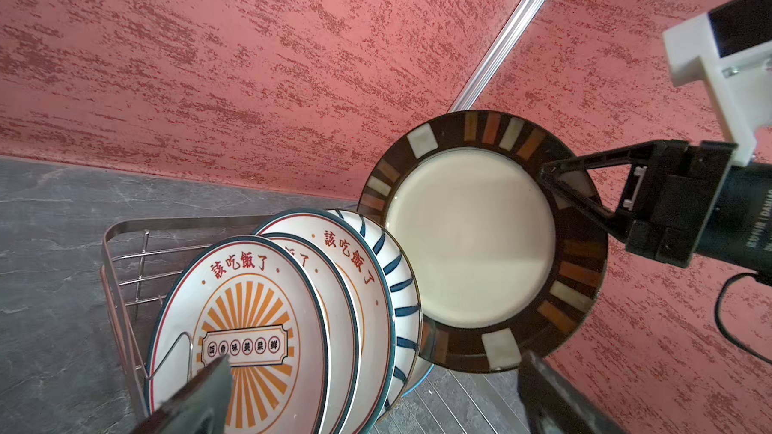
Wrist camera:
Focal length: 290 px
**Question:** Approach-axis distance from fingertips to the blue-rimmed plate at x=311, y=224, please.
A: 628 mm
B: 178 mm
C: 95 mm
D: 334 mm
**Answer:** B

**Question:** How far should the hand move laterally to line up with the blue-rimmed plate at x=311, y=224?
A: 58 mm right
B: 58 mm left
**Answer:** B

